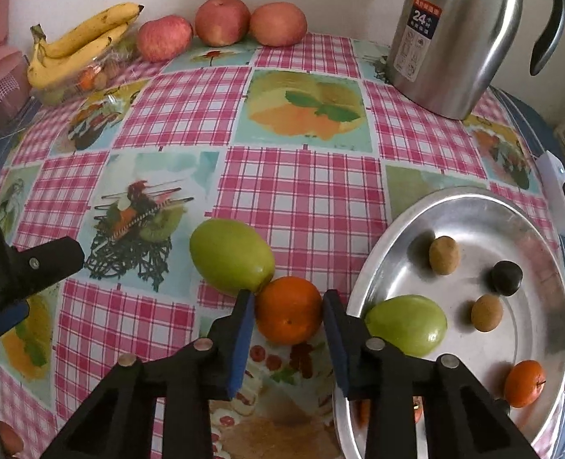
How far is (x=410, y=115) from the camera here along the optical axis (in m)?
0.218

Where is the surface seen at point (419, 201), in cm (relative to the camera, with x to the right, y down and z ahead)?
(8.5, -1.8, 14.0)

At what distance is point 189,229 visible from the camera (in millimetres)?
167

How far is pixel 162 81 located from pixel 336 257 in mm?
275

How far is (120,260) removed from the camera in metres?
0.157

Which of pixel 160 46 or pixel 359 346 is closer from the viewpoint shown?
pixel 359 346

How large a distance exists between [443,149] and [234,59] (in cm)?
25.7

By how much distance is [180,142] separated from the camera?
19.8 centimetres

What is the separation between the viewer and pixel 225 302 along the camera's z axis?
148 millimetres

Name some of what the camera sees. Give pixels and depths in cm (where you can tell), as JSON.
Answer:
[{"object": "round metal tray", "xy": [536, 238]}, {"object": "checked tablecloth", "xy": [301, 196], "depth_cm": 17.7}]

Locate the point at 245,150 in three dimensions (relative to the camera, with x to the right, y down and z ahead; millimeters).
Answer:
(-30, -63, 194)

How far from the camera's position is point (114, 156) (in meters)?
0.195

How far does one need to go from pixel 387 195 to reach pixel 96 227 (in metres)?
0.234

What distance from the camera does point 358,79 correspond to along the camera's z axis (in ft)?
0.791

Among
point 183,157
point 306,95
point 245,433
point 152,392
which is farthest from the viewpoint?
point 306,95

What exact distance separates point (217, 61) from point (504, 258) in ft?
1.216

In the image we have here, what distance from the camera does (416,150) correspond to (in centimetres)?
19.7

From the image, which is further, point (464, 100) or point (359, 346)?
point (464, 100)
